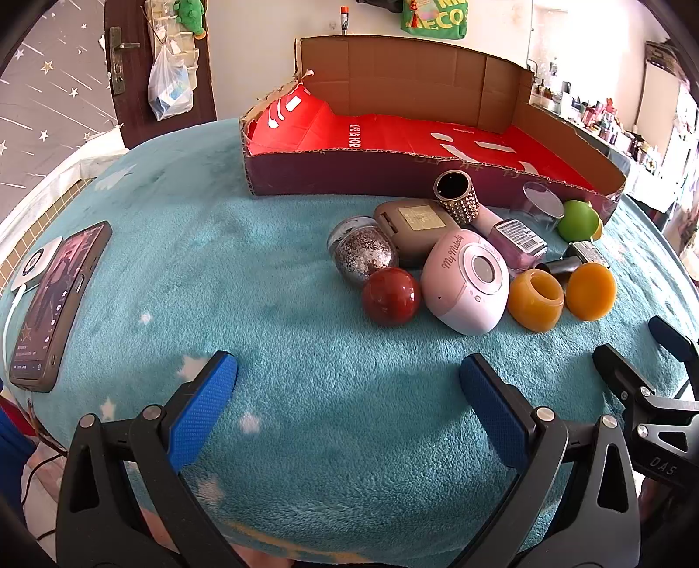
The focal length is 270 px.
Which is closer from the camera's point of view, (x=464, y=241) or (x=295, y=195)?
(x=464, y=241)

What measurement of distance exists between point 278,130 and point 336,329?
0.21 m

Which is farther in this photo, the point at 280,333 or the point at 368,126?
the point at 368,126

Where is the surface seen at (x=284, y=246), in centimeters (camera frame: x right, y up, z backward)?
(-3.8, 2.0, -15.9)

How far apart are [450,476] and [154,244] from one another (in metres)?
0.23

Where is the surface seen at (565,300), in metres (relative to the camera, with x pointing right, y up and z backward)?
(0.140, -0.014, -0.131)

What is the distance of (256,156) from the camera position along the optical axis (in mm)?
166

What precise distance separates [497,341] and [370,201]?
0.13m

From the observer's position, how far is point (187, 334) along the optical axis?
0.378 feet

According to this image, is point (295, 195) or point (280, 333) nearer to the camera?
point (280, 333)

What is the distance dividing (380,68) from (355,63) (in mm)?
38

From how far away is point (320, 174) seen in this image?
181mm

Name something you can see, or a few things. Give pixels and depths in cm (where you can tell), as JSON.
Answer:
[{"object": "phone", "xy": [59, 306]}, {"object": "blanket-covered tabletop", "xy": [219, 245], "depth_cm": 16.0}, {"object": "taupe case", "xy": [415, 227], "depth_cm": 14.7}, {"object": "red ball", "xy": [390, 296], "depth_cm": 11.0}, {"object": "glitter-filled jar", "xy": [365, 254], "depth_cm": 12.6}, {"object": "pink egg-shaped gadget", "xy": [465, 284], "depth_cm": 10.8}]

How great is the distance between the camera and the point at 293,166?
17.4 cm

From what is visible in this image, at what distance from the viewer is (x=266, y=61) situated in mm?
999

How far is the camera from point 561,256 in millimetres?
162

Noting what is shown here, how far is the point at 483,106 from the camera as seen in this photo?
0.33 metres

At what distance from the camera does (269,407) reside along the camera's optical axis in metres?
0.10
